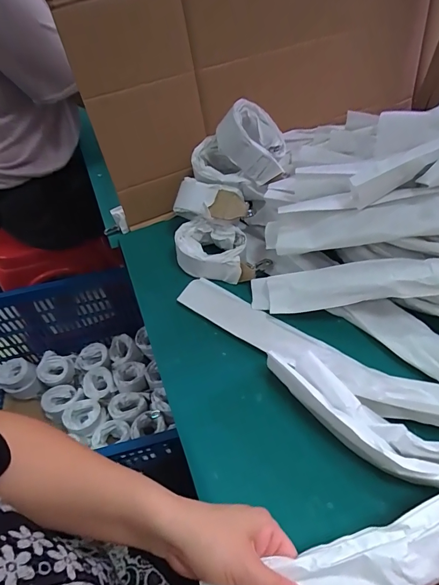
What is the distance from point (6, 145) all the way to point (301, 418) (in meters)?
0.813

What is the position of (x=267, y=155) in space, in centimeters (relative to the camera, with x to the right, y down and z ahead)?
(6.5, -18.6, 49.6)

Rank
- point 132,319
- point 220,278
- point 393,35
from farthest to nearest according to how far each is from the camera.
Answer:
1. point 132,319
2. point 393,35
3. point 220,278

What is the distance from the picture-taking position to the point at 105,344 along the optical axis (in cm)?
122.8

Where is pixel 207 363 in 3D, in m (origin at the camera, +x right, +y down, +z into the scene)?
(-0.015, 0.090, 0.463)

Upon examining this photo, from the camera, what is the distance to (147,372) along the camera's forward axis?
113.7cm

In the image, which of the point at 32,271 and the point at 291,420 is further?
the point at 32,271

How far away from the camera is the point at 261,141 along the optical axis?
527 mm

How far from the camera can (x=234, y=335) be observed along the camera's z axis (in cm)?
47.0

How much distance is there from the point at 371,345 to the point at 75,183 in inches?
29.58

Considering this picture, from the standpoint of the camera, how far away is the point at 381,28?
61.2 cm

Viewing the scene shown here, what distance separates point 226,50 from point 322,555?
614 millimetres

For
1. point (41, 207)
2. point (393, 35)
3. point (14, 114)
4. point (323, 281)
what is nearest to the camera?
point (323, 281)

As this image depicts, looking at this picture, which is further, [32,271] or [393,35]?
[32,271]

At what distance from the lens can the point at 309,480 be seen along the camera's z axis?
0.386m

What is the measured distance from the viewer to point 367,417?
14.68 inches

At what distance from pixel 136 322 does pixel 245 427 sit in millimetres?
850

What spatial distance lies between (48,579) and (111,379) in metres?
0.973

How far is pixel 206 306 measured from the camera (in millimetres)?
496

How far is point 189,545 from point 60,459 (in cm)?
13.8

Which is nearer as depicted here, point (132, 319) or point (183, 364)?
point (183, 364)

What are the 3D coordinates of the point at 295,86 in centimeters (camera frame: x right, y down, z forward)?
(13.7, -37.2, 65.7)

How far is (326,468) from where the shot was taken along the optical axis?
0.388 meters
